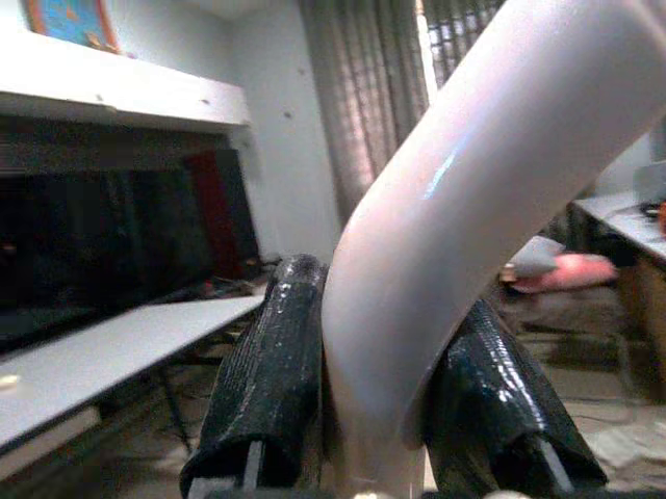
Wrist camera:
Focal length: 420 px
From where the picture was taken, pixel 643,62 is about 3 inches away.
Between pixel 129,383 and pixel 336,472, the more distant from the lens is pixel 129,383.
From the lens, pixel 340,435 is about 3 inches away.
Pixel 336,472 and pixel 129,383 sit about 37 inches from each other.
